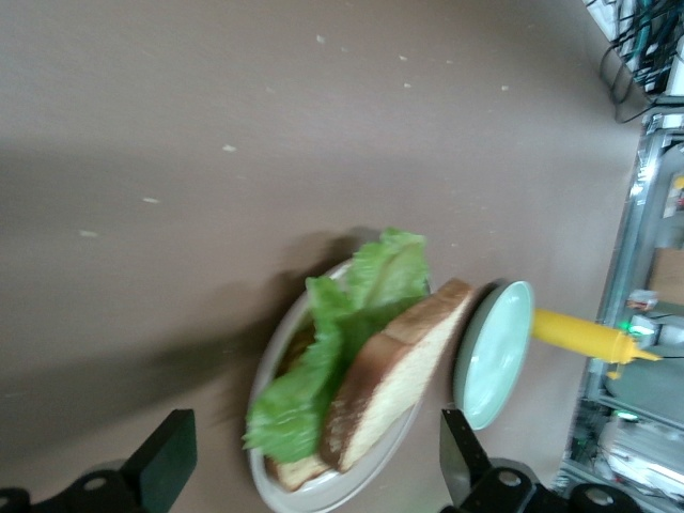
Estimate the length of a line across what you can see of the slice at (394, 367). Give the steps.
Real span ≈ 14.0 cm
Endpoints: (330, 464), (453, 279)
Span in pixels = √((453 - 330)² + (464 - 279)²) = 222 px
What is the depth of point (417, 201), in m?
0.354
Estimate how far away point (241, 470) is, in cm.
26.9
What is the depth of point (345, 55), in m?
0.258
